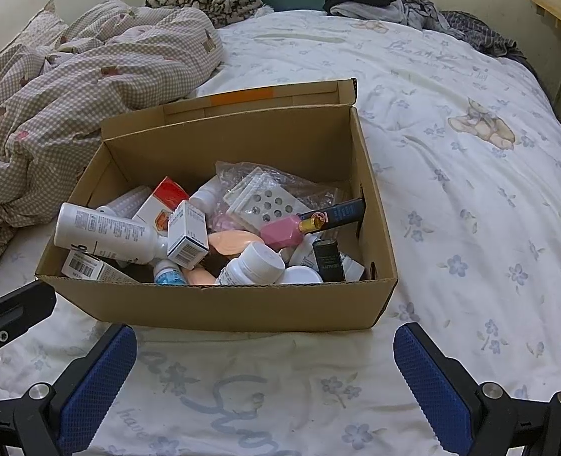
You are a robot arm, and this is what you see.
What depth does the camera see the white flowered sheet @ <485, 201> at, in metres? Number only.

0.290

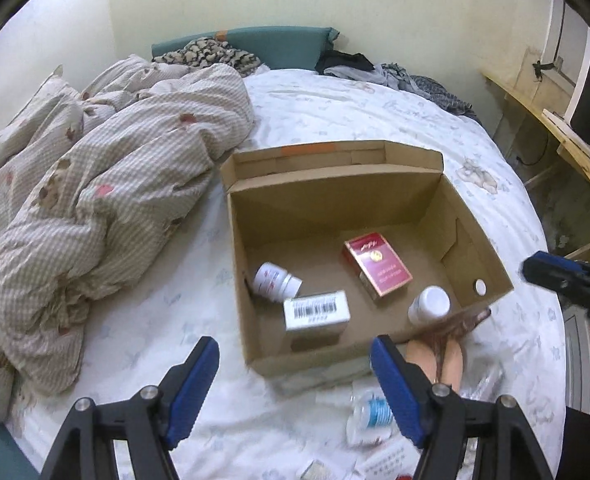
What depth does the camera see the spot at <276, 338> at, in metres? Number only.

0.268

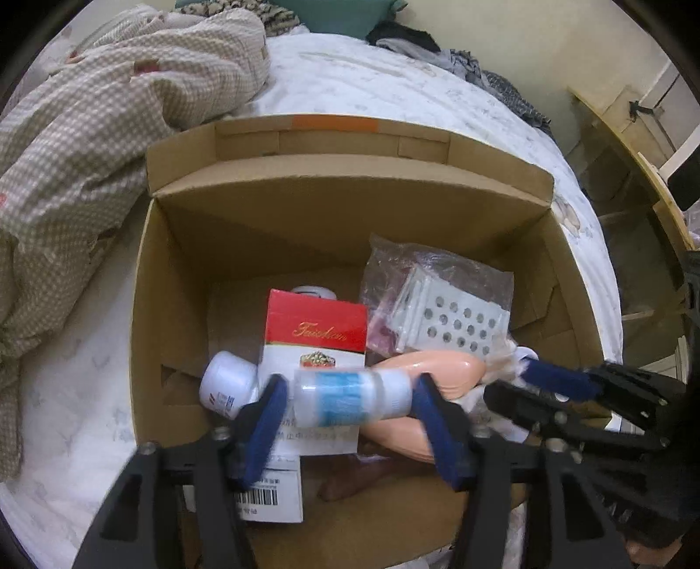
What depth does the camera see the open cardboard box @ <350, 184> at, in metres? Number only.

0.131

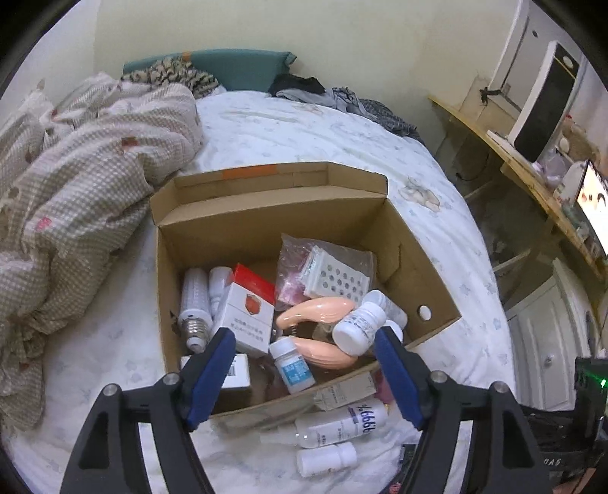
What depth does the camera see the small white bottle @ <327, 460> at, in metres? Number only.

0.169

